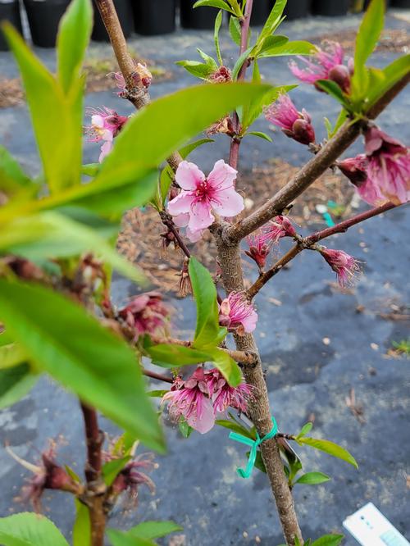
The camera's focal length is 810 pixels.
1. i wonder if the pink flower cluster at pixel (204, 398) is wider than 4 inches
No.
2. Estimate the teal twist tie at pixel (252, 448)'s real width, not how big it looks in the image.
0.8 inches.
3. How much distance lies between the narrow green leaf at pixel (204, 304) and the teal twist tie at pixel (252, 448), point to point?
6.7 inches.
